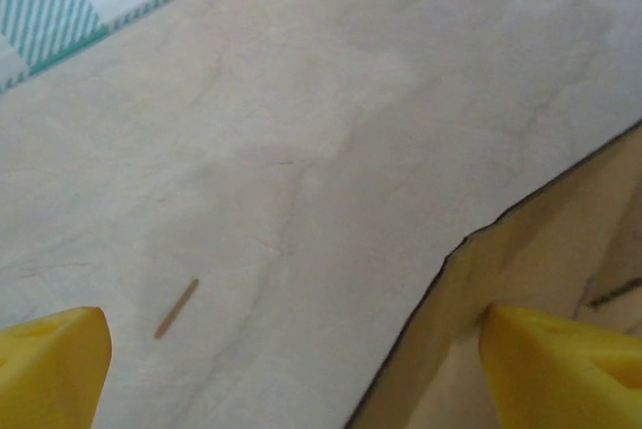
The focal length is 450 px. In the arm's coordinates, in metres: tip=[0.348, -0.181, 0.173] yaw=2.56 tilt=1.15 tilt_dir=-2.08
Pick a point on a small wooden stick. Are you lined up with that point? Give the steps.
Small wooden stick: at (176, 309)
Where the gripper would land, going straight down: below the picture
Gap right in the picture ≈ -0.095 m
Gap up in the picture ≈ 0.069 m
Picture right, in the arm's axes = (cos(yaw), sin(yaw)) = (cos(2.56), sin(2.56)) = (-0.836, 0.549)
Picture up, in the arm's axes = (-sin(yaw), cos(yaw)) = (-0.549, -0.836)
Move = gap right × picture right + gap up × picture up = -0.095 × (-0.836, 0.549) + 0.069 × (-0.549, -0.836) = (0.042, -0.110) m
Goal = tip + move = (0.348, -0.181) + (0.042, -0.110) = (0.390, -0.291) m
Length of the move = √(0.042² + (-0.110)²) = 0.118 m
Lined up (within 0.02 m)? 0.118 ≥ 0.02, so no
